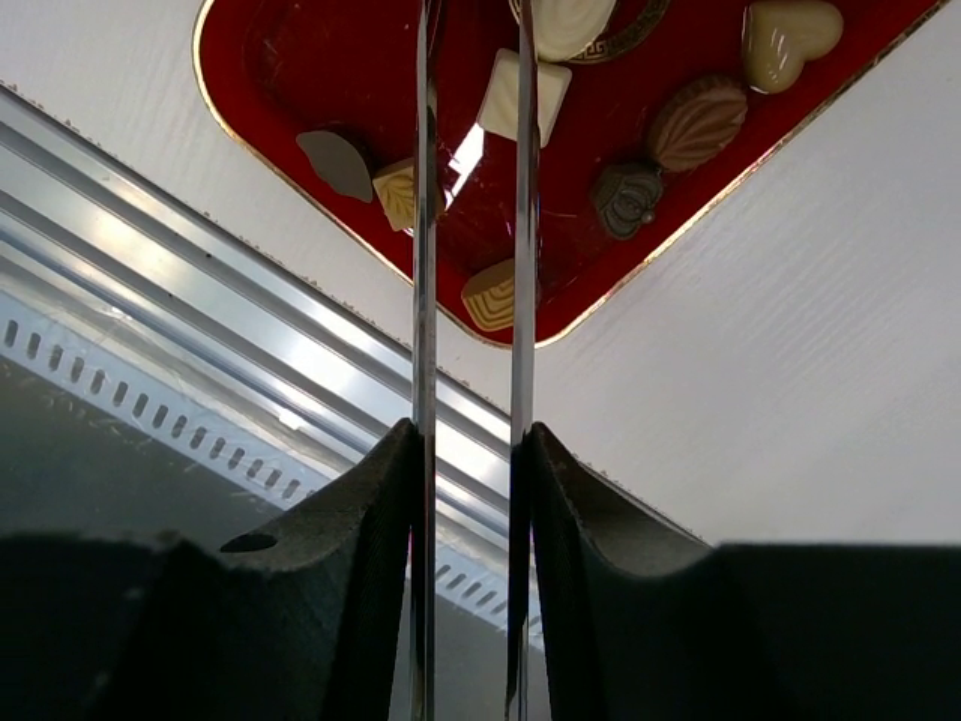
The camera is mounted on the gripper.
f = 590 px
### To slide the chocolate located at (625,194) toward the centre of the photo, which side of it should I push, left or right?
right

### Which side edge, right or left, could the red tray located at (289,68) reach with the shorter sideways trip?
left

